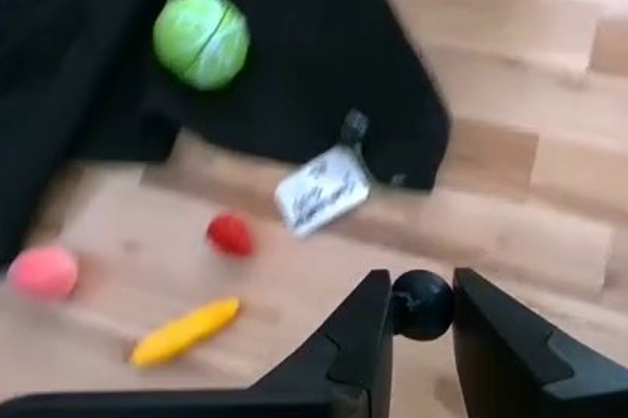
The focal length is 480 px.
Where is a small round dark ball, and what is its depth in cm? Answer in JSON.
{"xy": [421, 304], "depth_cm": 10.1}
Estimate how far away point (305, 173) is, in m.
0.29
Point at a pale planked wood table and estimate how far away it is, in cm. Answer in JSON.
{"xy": [566, 237], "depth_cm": 26.6}
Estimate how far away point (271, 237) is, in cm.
28.4
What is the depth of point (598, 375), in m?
0.06
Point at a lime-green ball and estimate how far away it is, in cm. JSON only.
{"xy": [201, 37], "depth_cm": 27.0}
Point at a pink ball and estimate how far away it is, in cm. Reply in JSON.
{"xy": [42, 274], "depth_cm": 27.6}
